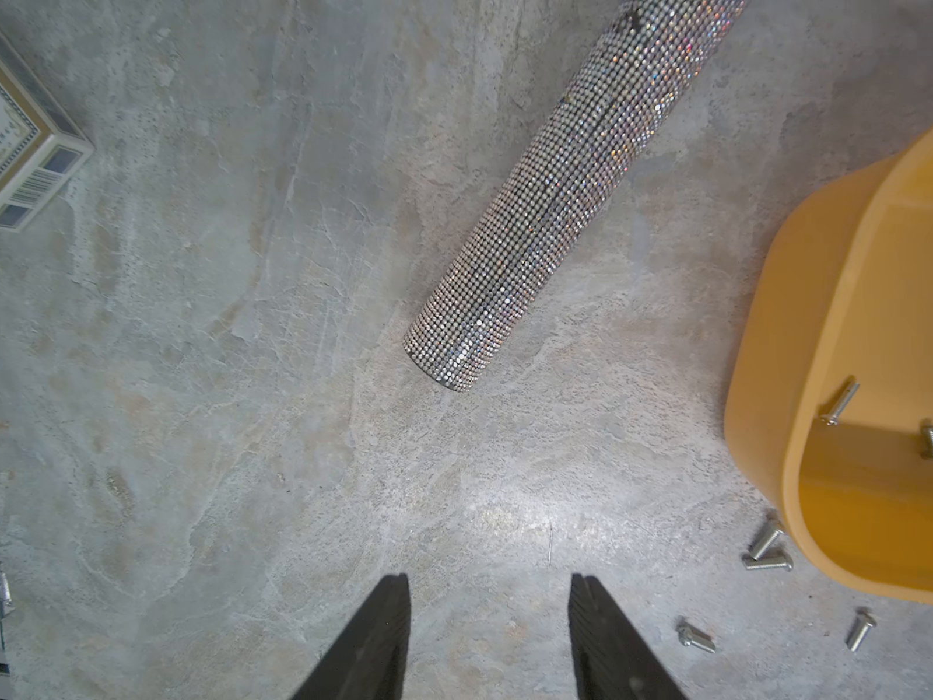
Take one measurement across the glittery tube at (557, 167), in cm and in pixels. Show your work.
True span: about 3.6 cm
Endpoints: (527, 147), (605, 201)
Apparent span = sqrt((605 - 527)^2 + (201 - 147)^2) = 95 px
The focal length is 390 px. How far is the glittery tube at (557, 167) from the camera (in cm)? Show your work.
Distance from the camera = focal length * true span / apparent span = 390 * 3.6 / 95 = 14.8 cm
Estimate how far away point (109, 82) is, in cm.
17.8
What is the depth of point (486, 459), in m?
0.211
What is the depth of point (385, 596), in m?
0.085
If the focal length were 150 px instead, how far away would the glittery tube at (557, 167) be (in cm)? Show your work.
Distance from the camera = focal length * true span / apparent span = 150 * 3.6 / 95 = 5.7 cm
